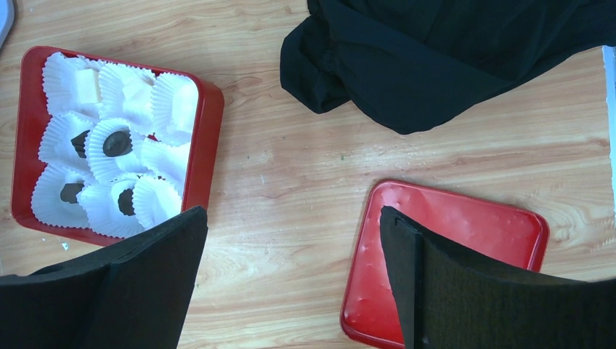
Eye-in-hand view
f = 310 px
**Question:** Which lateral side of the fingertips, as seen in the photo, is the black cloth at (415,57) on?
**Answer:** right

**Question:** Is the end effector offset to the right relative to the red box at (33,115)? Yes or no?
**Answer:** Yes

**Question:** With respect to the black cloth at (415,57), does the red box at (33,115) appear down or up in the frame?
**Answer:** down

